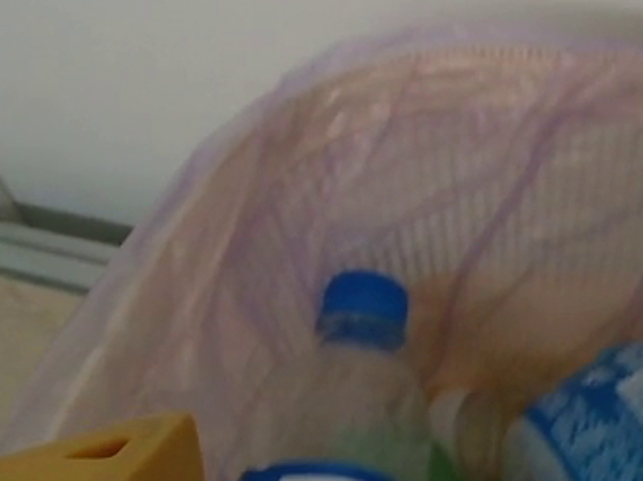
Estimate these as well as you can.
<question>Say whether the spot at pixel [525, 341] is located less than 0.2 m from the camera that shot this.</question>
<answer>no</answer>
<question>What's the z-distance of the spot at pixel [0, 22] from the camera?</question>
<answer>0.560 m</answer>
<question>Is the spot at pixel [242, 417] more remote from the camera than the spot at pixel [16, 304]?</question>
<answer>no</answer>
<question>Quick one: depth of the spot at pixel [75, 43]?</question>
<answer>0.544 m</answer>
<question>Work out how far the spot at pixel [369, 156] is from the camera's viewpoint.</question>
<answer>0.233 m</answer>
